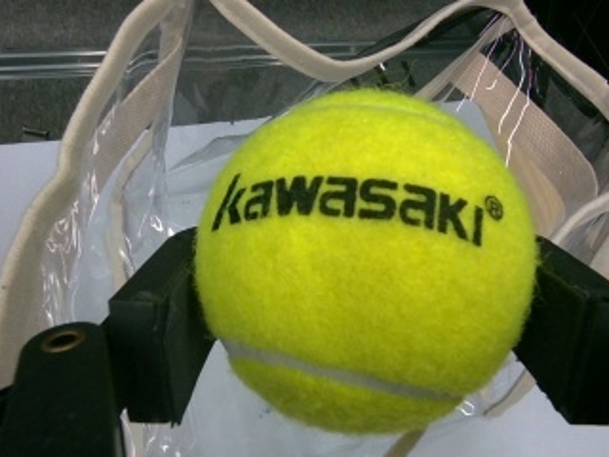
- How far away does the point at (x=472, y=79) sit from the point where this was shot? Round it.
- Approximately 10 inches
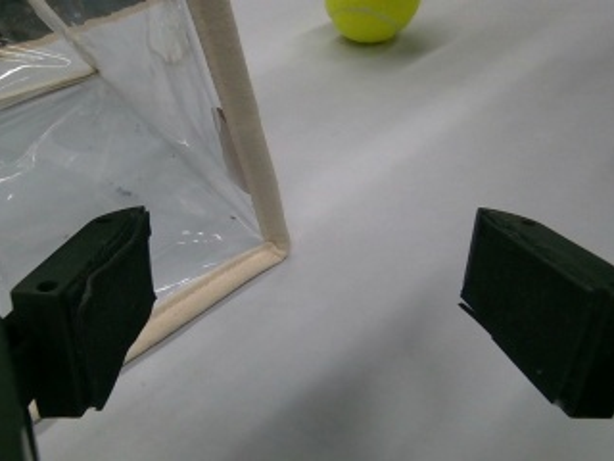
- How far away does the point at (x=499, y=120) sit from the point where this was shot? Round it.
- Approximately 9 inches
